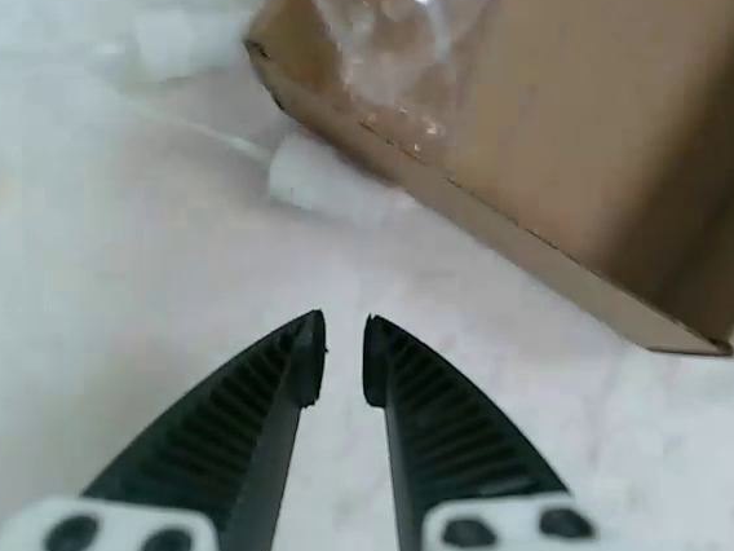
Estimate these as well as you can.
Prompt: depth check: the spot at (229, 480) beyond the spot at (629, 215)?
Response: no

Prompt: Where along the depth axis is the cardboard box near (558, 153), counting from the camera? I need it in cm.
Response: approximately 21.4 cm

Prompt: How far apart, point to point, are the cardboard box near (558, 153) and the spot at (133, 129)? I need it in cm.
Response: approximately 15.6 cm

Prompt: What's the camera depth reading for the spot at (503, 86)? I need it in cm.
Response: approximately 21.6 cm

